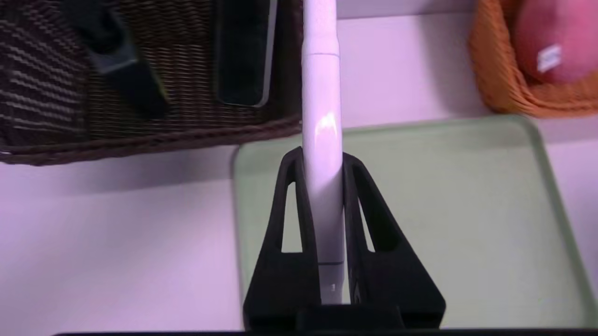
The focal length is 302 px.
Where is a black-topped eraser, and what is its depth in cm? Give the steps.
Position in the image: (132, 78)
Endpoints: (96, 69), (134, 46)
Size in pixels = √((134 − 96)² + (69 − 46)²) = 44 px
Physical size ≈ 3.9 cm
Distance = focal length × physical size / size in pixels = 302 × 3.9 / 44 = 26.8 cm
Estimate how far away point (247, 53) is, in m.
0.324
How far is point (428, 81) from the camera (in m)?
0.405
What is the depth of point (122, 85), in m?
0.289
